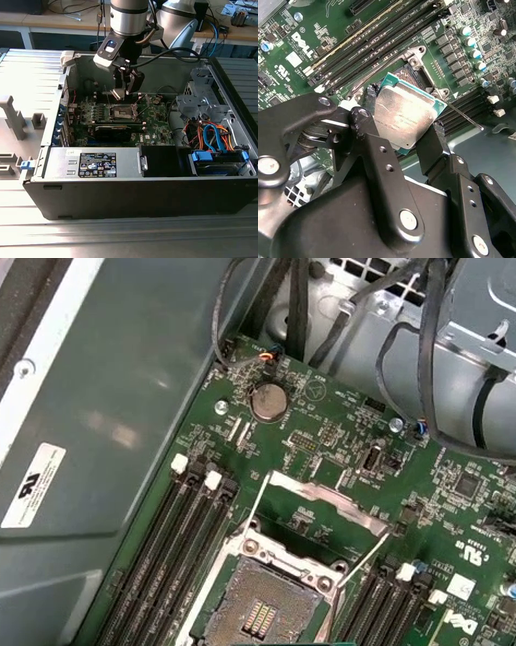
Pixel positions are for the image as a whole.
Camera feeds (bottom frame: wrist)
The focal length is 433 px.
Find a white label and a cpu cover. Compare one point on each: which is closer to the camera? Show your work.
White label: at (44, 483), depth ≈ 14.6 cm
Cpu cover: at (323, 496), depth ≈ 24.6 cm
Comparison: 14.6 < 24.6
Closer: white label
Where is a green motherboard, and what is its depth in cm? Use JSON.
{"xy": [427, 510], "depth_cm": 24.6}
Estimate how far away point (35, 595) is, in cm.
18.3
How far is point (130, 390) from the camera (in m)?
0.174
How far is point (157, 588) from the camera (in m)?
0.245
